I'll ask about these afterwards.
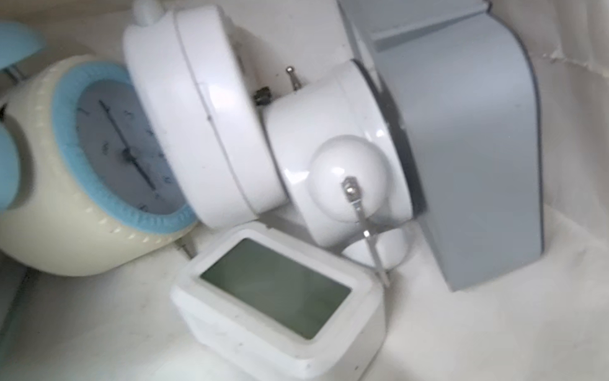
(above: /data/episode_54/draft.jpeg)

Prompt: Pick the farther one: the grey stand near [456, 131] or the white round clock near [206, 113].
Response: the white round clock

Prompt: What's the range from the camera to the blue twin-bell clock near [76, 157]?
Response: 18.9 cm

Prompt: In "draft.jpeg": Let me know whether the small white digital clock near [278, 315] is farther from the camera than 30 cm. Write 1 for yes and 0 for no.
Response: 0

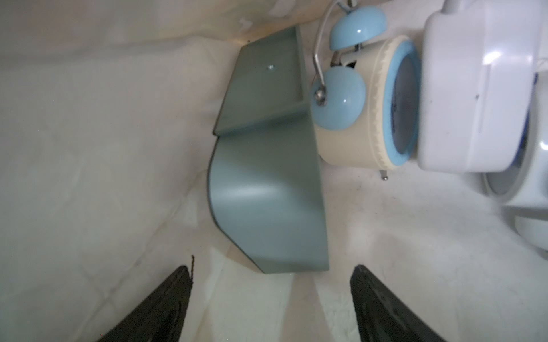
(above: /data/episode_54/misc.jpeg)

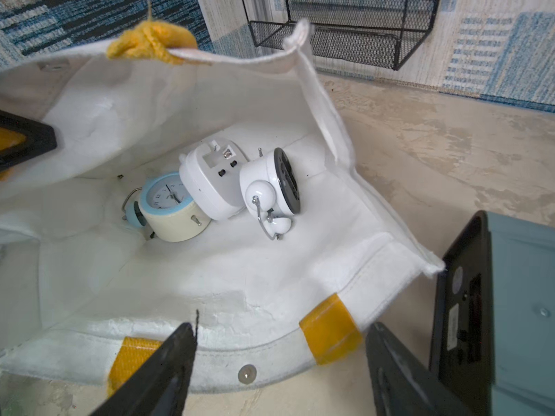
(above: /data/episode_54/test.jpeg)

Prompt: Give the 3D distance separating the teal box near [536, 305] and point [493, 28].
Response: 43.9 cm

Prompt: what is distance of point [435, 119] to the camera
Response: 38.6 cm

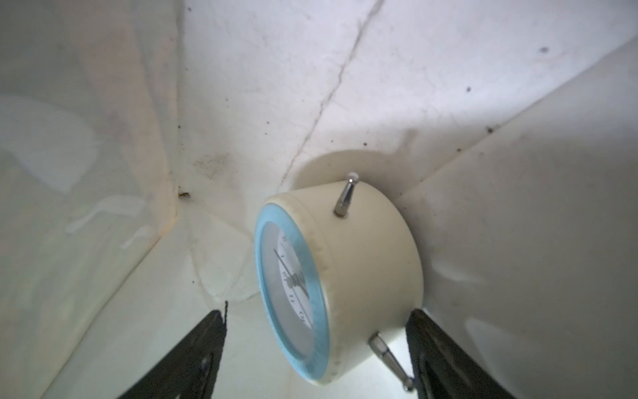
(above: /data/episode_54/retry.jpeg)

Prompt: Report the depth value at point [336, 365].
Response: 8.5 cm

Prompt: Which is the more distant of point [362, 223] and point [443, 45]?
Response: point [362, 223]

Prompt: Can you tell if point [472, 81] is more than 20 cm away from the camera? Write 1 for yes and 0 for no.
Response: 0

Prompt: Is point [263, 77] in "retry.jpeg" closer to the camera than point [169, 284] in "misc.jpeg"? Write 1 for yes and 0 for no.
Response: 0

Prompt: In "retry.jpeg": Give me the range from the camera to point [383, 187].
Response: 11.5 cm

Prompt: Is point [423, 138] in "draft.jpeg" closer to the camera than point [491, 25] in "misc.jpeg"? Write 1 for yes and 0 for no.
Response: 0

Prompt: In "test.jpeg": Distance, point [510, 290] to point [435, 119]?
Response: 33.8 cm

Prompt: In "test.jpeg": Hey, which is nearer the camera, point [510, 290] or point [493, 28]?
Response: point [510, 290]

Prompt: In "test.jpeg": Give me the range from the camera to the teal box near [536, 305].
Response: 12.7 cm

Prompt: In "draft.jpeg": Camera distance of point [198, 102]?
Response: 18.1 cm

